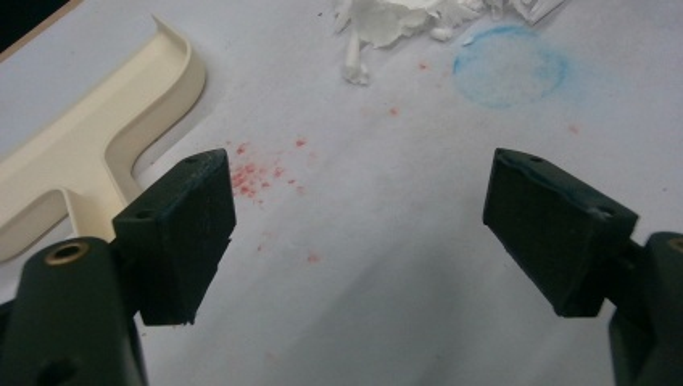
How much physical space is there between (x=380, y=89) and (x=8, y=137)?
0.274 metres

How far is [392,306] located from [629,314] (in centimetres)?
6.8

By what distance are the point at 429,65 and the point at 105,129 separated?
0.199 metres

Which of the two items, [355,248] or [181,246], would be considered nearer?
[181,246]

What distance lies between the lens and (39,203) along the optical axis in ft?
0.567

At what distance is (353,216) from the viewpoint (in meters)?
0.140

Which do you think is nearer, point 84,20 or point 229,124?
point 229,124

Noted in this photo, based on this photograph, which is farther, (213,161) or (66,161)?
(66,161)

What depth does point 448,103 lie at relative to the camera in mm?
153

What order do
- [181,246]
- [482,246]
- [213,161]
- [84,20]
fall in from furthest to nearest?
[84,20] → [482,246] → [213,161] → [181,246]

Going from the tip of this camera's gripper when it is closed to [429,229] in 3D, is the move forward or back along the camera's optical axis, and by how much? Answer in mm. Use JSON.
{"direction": "forward", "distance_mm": 21}

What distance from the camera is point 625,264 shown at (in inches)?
2.64

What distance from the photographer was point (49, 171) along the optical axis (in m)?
0.215

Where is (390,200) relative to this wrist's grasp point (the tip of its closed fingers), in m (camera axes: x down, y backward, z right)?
(0.007, -0.031, 0.015)

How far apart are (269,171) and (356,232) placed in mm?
55

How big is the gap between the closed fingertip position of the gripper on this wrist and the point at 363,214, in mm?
34

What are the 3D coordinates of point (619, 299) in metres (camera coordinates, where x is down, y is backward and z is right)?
(0.021, -0.068, 0.054)

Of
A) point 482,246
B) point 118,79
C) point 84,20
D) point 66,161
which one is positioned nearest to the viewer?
point 482,246

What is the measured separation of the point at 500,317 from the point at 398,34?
140 mm

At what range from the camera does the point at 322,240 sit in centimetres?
13.9

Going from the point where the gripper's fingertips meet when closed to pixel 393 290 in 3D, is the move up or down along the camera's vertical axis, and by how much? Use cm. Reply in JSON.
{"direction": "down", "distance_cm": 3.8}

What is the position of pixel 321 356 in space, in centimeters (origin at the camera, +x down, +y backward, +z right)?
(5.5, -11.8, -0.7)

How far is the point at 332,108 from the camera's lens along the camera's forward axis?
0.563ft

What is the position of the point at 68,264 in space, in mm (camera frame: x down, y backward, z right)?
(13, -65, -51)

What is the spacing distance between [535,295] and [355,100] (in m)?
0.112

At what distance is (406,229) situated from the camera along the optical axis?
0.430 feet

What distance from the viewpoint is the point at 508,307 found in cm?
10.9
